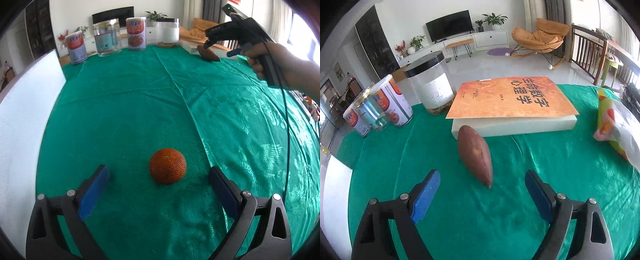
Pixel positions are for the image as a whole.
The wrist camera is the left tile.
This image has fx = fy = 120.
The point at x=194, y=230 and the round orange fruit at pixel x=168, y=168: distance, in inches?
approx 2.5 in
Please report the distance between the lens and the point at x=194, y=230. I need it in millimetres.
It's 79 mm away.
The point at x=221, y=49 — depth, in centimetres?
Around 32.2 cm.
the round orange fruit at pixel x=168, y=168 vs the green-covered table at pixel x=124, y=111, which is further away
My answer is the green-covered table.
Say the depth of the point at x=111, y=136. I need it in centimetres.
The point at x=111, y=136 sits about 13.9 cm away.
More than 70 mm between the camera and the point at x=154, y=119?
Yes.
